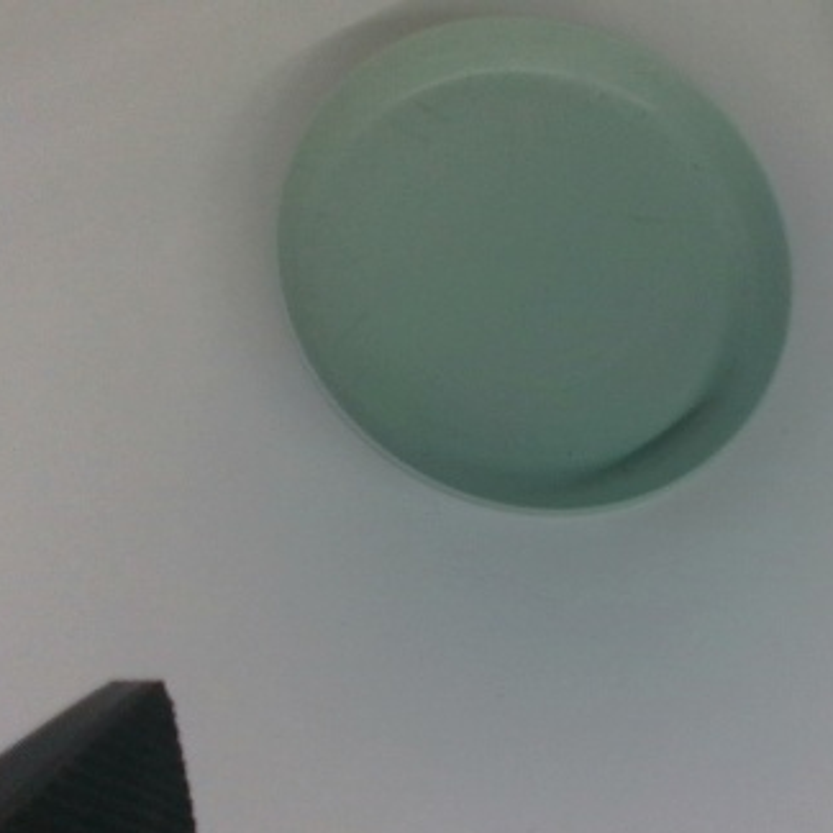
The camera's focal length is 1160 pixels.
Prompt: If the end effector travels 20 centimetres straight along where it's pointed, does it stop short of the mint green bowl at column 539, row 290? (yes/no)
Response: yes

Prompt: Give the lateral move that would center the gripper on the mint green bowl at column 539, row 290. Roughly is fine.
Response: Best guess: 2 centimetres left.

